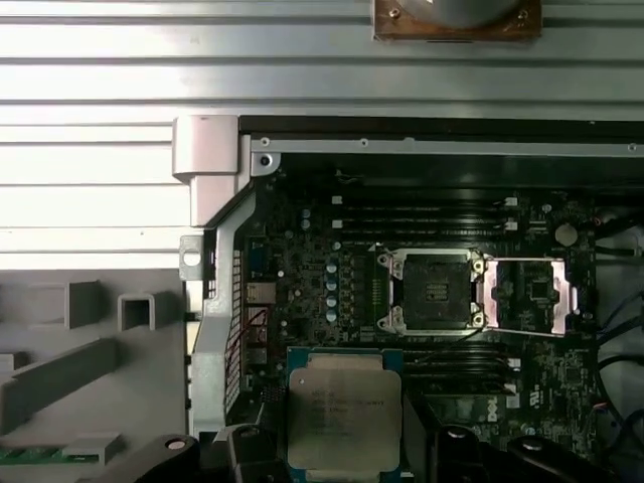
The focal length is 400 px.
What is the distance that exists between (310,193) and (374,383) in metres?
0.221

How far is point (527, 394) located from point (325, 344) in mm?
183

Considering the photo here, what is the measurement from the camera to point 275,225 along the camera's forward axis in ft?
1.144

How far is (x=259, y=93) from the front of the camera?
1.228 ft

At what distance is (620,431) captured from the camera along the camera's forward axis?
1.149ft

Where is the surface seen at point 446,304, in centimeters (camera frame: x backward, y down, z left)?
(-34.6, 5.1, -10.9)

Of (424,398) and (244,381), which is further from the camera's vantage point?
(244,381)

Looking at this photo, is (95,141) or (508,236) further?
(95,141)

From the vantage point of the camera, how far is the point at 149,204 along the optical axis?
0.370 m

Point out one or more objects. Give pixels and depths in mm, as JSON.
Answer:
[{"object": "cpu", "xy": [344, 415], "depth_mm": 149}]

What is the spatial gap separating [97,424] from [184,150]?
0.962 feet

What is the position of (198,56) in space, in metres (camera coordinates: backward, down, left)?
(-0.376, -0.179, 0.115)

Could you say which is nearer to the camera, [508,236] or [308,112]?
[508,236]

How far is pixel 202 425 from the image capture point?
0.196 metres

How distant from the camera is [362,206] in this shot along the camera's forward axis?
346mm

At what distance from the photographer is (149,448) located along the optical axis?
0.100 meters

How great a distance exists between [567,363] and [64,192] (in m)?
0.482

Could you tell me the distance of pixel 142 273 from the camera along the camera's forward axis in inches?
14.27
